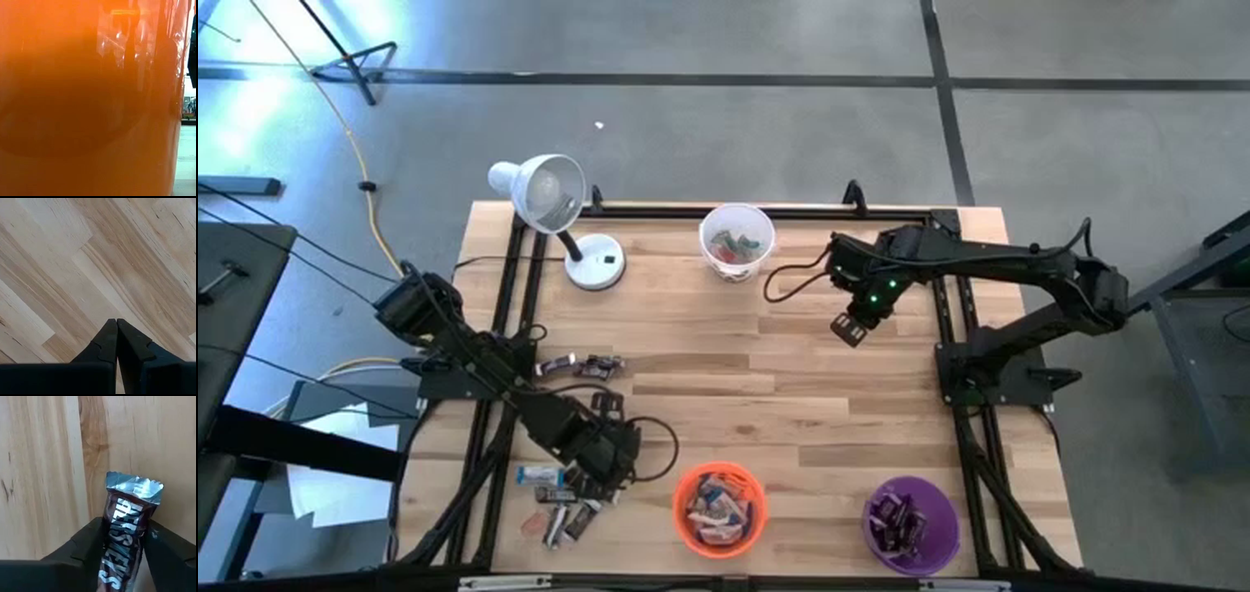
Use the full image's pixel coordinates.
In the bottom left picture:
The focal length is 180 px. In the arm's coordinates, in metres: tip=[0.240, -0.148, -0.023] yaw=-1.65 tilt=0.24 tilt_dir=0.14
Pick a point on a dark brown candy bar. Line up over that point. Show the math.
Dark brown candy bar: pixel (124, 512)
Spot straight below the gripper: (125, 526)
Error right in the picture ≈ -0.001 m
Error up in the picture ≈ 0.014 m
Picture right, in the arm's axes = (cos(yaw), sin(yaw)) = (cos(-1.65), sin(-1.65)) = (-0.079, -0.997)
Picture up, in the arm's axes = (-sin(yaw), cos(yaw)) = (0.997, -0.079)
Move = error right × picture right + error up × picture up = -0.001 × (-0.079, -0.997) + 0.014 × (0.997, -0.079) = (0.014, 0.000) m
Goal = tip + move = (0.240, -0.148) + (0.014, 0.000) = (0.254, -0.148) m
Length of the move = √(0.014² + 0.000²) = 0.014 m
Lined up before the move (within 0.02 m)? 0.014 < 0.02, so yes
